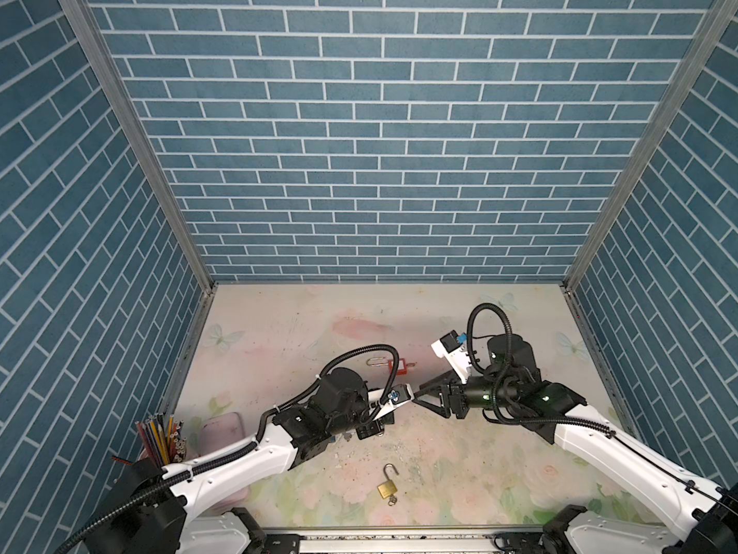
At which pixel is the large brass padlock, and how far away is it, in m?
(388, 489), 0.842 m
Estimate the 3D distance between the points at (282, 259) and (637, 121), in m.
0.99
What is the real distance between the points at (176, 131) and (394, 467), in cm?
93.0
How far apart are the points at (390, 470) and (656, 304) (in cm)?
73.6
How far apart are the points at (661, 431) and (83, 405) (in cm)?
124.1
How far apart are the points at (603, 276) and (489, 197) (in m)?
0.42
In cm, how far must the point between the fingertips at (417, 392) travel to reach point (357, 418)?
13.1
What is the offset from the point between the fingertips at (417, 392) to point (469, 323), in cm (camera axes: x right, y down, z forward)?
7.9, -13.7, -9.2
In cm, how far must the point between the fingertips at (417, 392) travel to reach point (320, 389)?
21.1
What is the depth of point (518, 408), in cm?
59.2
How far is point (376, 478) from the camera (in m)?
0.85
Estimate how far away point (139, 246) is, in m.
0.92
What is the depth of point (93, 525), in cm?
38.3
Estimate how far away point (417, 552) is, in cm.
76.9
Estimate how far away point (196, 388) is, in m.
1.00
